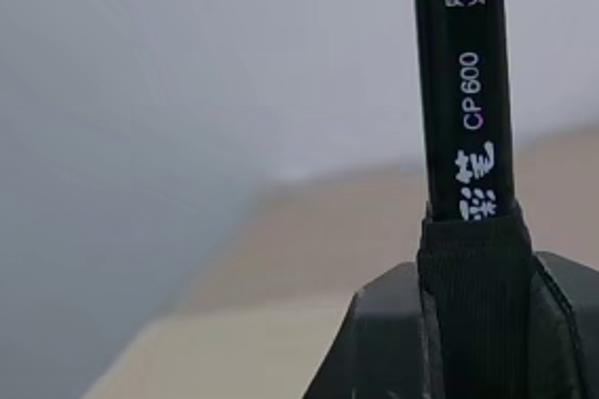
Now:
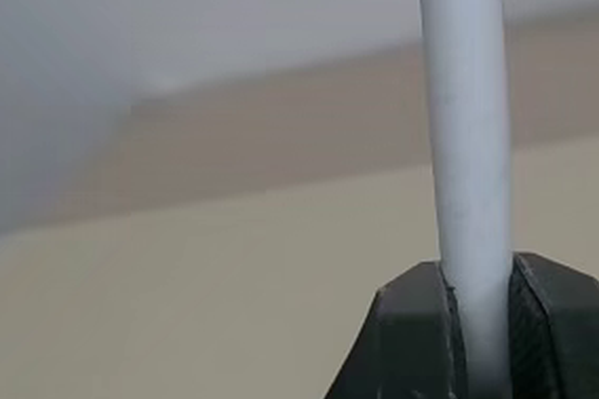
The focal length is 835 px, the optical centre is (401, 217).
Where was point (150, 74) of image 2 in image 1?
[287, 164]
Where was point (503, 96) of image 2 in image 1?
moved
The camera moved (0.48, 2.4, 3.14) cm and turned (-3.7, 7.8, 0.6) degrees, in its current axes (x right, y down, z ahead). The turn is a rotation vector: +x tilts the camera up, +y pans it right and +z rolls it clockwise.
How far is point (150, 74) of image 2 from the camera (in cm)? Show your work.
Match in image 1: (287, 164)
Lens distortion: small
Corrected for the turn = (287, 164) rotated by (3.7, -7.8, -0.6) degrees = (166, 109)
Disparity in y = 109 - 74 = 35 px
Pixels from centre = 109 - 217 = -108 px
Depth = (focal length × move down - pixels from centre × move ahead) / disparity = (835 × 2.4 - (-108) × 3.14) / 35 = (2004 - (-339.12)) / 35 = 2343.12 / 35 = 66.9 cm
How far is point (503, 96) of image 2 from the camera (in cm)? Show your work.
Match in image 1: it moved, so can't triangulate
Depth ≈ 9.7 cm
